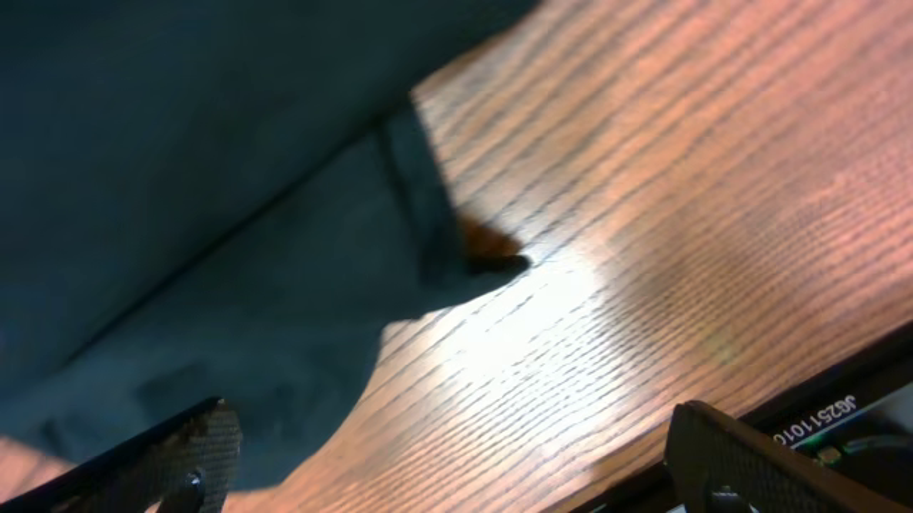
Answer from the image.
- The black fabric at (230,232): nearer than 85 mm to the end effector's fingertips?
- No.
